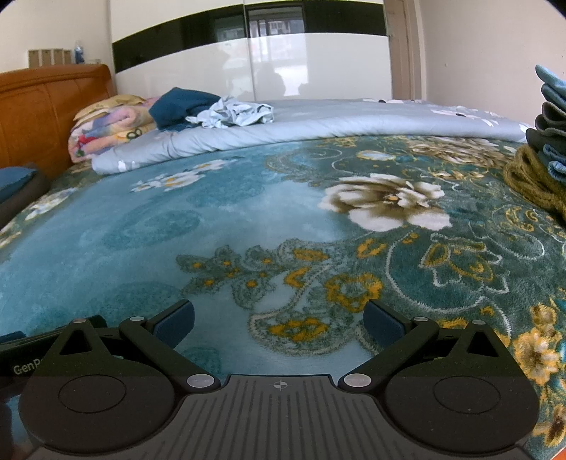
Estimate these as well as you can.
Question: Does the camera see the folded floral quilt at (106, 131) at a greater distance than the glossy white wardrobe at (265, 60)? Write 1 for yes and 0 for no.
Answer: 0

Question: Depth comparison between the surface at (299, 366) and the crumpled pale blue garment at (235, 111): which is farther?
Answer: The crumpled pale blue garment at (235, 111).

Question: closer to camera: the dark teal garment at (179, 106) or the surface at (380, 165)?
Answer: The surface at (380, 165).

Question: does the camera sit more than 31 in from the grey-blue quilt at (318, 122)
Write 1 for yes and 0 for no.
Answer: 0

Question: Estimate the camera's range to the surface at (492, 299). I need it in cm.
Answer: Approximately 13.4 cm.

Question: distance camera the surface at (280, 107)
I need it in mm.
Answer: Approximately 960 mm.

